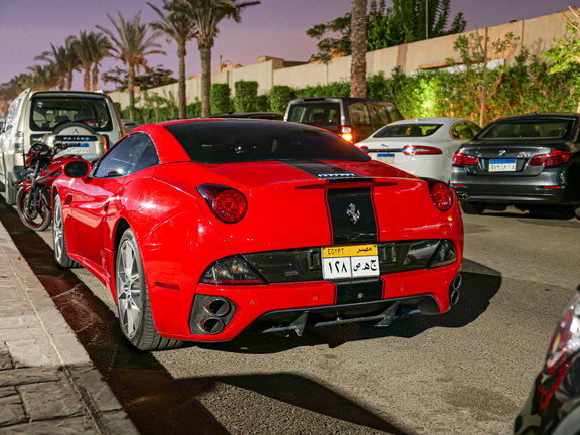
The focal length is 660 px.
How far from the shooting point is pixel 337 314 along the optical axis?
3602 mm

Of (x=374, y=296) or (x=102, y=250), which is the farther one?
(x=102, y=250)

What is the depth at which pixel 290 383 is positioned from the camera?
363cm

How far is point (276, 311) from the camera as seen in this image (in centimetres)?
348

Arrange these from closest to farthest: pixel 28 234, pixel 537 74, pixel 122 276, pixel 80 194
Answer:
pixel 122 276 → pixel 80 194 → pixel 28 234 → pixel 537 74

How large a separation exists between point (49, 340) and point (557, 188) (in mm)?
7474

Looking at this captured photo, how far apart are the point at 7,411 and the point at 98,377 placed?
51 cm

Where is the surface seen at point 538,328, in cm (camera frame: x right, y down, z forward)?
(173, 78, 460)

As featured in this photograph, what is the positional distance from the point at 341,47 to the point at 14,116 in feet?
129

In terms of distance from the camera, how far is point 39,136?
10869 millimetres

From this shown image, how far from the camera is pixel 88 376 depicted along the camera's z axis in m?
3.47

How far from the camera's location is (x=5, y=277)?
19.3 feet

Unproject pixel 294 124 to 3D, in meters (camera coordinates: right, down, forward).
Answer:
(0.04, -0.74, 5.26)

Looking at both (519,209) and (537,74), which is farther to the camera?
(537,74)

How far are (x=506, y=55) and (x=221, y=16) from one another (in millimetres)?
17652

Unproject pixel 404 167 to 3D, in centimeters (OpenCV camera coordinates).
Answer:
(195, -85, 1122)

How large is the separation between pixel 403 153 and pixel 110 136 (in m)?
5.04

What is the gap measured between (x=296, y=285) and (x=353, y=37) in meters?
19.4

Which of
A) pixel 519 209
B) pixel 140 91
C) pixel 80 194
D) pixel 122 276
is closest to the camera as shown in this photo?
pixel 122 276

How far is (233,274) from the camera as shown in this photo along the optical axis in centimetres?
347

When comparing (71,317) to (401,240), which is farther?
(71,317)

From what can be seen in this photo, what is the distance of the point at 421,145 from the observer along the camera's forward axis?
11.3 meters

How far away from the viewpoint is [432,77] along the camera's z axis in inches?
998
